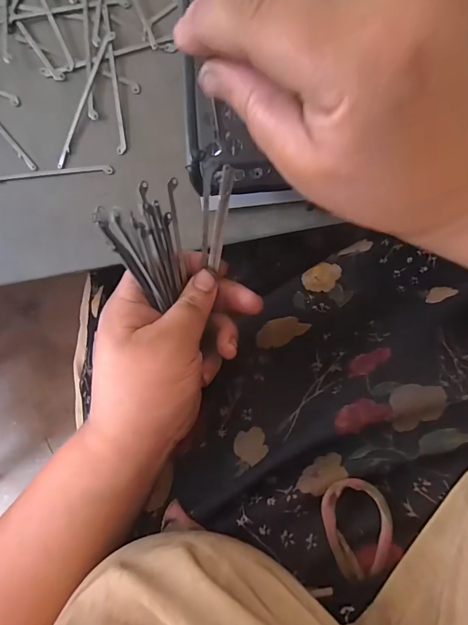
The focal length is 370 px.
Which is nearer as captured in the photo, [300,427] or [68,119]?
[300,427]

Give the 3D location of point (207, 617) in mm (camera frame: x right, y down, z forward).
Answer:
(-10, 109, 130)

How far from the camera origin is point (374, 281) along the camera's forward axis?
0.316 metres

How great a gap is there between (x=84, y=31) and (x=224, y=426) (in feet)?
1.060

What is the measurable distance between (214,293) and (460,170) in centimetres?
13.8

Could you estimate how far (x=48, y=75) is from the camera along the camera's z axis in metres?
0.304

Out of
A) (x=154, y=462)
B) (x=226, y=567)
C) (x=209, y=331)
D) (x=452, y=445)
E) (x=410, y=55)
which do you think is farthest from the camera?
(x=209, y=331)

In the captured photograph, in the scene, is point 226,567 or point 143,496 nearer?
point 226,567

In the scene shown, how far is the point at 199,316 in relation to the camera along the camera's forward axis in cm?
21.9

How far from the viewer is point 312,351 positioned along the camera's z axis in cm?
26.1

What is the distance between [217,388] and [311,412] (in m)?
0.065

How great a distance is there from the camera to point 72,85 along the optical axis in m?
0.305

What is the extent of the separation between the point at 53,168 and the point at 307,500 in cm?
31.1

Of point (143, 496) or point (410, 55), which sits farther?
point (143, 496)

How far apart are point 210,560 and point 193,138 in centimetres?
21.7

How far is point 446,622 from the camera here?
5.71 inches

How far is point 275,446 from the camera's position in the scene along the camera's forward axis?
0.220 meters

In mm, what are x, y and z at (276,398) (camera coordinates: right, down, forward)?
(28, 56, 240)

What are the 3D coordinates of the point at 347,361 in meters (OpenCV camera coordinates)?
(0.076, 0.033, 0.249)

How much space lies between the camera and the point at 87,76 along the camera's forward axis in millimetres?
303

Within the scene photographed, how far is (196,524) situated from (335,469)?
0.281 feet

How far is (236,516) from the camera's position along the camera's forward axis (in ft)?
0.686

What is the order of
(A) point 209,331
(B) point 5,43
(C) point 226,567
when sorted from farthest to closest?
1. (B) point 5,43
2. (A) point 209,331
3. (C) point 226,567
